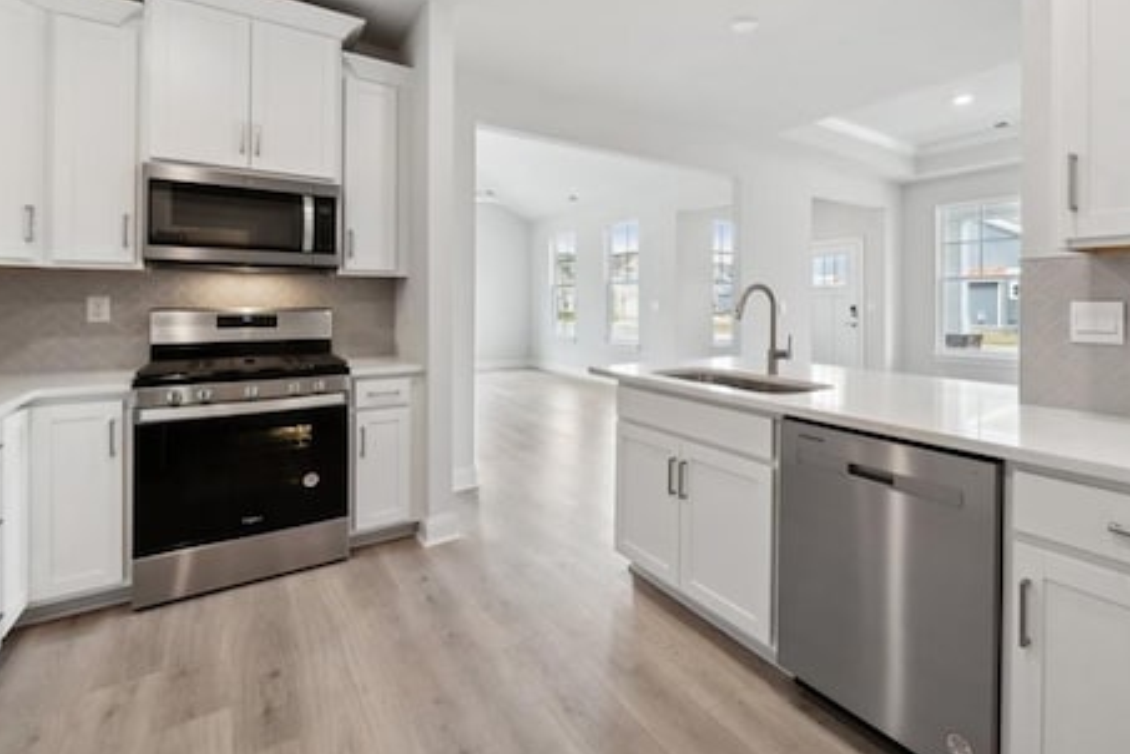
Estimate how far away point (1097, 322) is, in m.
1.73
